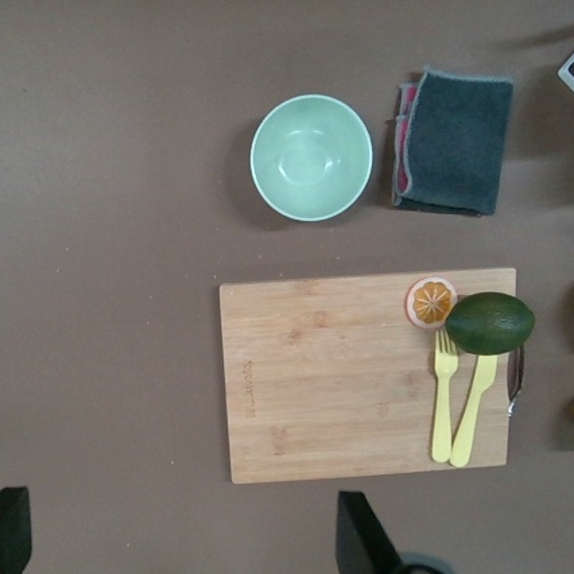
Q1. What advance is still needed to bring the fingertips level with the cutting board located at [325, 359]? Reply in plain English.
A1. Counting only the direction the gripper points, the cutting board located at [325, 359] is ahead of the jaw tips by 42.3 cm.

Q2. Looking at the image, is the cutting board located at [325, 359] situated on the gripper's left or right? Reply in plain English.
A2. The lateral correction needed for the cutting board located at [325, 359] is to the right.

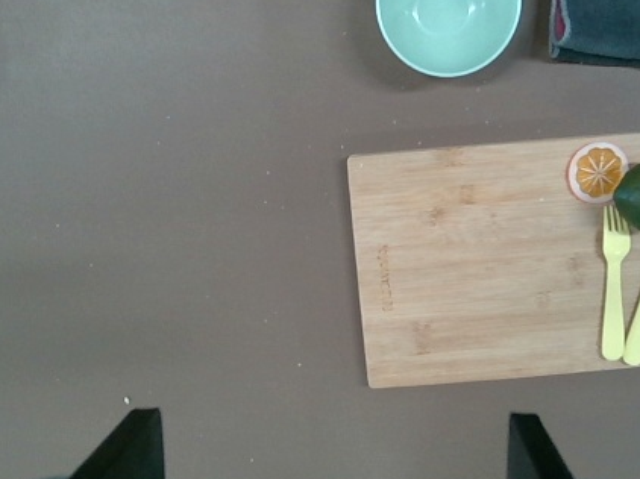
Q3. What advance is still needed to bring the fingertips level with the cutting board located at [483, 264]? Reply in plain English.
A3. Counting only the direction the gripper points, the cutting board is ahead of the jaw tips by 40.4 cm.

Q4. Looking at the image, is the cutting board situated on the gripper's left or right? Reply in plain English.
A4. The lateral correction needed for the cutting board is to the right.

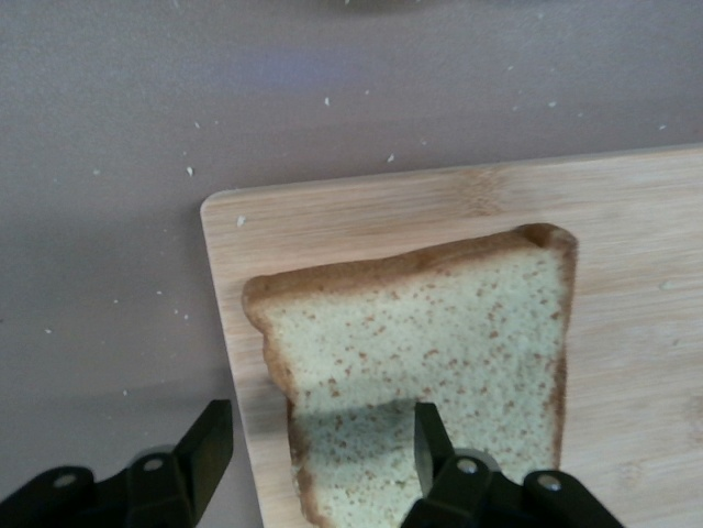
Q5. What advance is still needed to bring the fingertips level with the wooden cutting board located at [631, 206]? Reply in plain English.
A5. Counting only the direction the gripper points, the wooden cutting board is ahead of the jaw tips by 1.0 cm.

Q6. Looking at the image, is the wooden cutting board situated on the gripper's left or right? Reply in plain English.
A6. The lateral correction needed for the wooden cutting board is to the right.

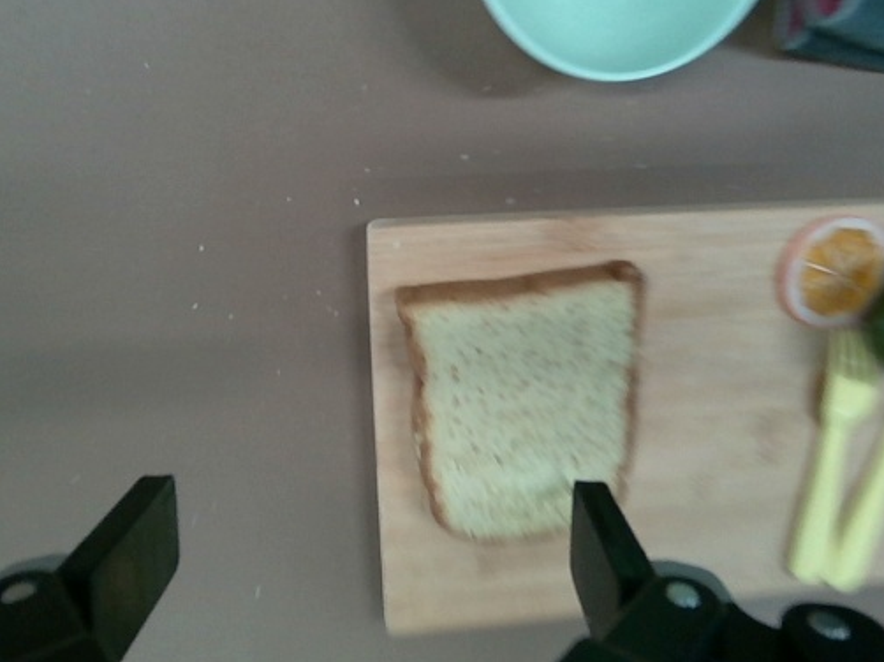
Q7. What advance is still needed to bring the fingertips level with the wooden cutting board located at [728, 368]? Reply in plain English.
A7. Counting only the direction the gripper points, the wooden cutting board is ahead of the jaw tips by 18.6 cm.

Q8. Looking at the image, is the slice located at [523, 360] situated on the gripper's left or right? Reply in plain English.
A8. The lateral correction needed for the slice located at [523, 360] is to the right.

